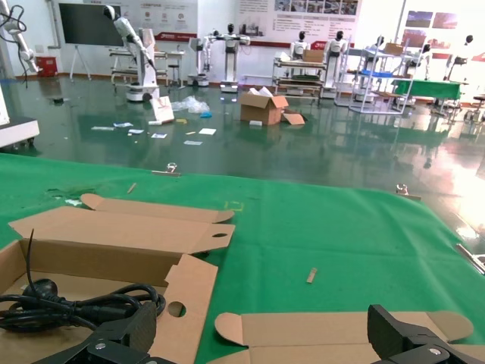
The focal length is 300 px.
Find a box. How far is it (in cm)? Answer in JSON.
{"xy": [258, 108], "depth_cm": 397.1}
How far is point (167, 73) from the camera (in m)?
6.041
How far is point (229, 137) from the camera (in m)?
3.444
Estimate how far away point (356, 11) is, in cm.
511.7
